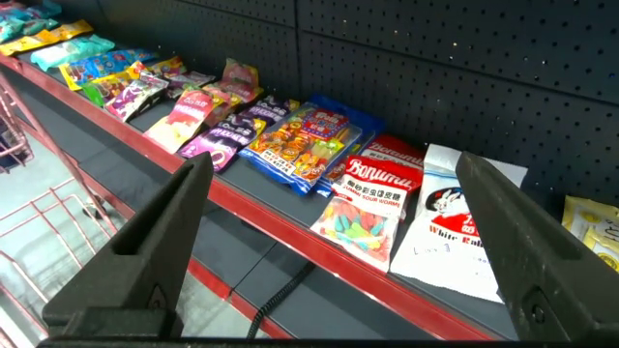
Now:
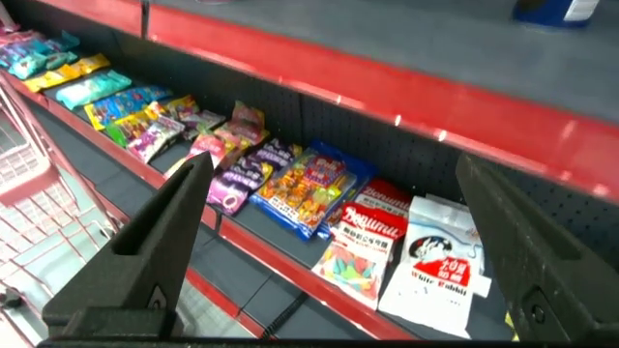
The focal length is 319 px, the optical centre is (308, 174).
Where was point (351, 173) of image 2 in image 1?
[355, 126]
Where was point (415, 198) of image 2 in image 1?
[431, 146]
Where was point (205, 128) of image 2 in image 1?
[192, 86]
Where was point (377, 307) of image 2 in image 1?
[389, 269]
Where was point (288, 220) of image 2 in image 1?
[283, 175]
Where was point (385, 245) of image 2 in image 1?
[397, 197]
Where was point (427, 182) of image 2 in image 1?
[442, 134]
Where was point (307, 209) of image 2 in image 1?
[304, 162]
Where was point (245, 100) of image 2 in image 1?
[237, 58]
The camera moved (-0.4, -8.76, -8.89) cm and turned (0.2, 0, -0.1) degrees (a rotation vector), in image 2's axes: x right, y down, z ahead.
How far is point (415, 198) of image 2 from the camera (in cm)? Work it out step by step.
Match in image 1: (431, 146)
Lens distortion: small
Without the rotation = (431, 146) rotated by (-0.2, 0, 0.1) degrees = (431, 147)
Shift in y = 147 - 198 = -51 px
Pixels from centre = 147 - 174 = -27 px
Depth = (focal length * move down - pixels from centre * move ahead) / shift = (319 * (-8.76) - (-27) * (-8.89)) / (-51) = (-2794.44 - 240.03) / (-51) = -3034.47 / (-51) = 59.5 cm
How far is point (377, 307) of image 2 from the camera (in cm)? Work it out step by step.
Match in image 1: (389, 269)
Lens distortion: small
Without the rotation = (389, 269) rotated by (-0.2, 0, 0.1) degrees = (389, 270)
Shift in y = 270 - 307 = -37 px
Pixels from centre = 270 - 174 = 96 px
Depth = (focal length * move down - pixels from centre * move ahead) / shift = (319 * (-8.76) - 96 * (-8.89)) / (-37) = (-2794.44 - (-853.44)) / (-37) = -1941 / (-37) = 52.5 cm
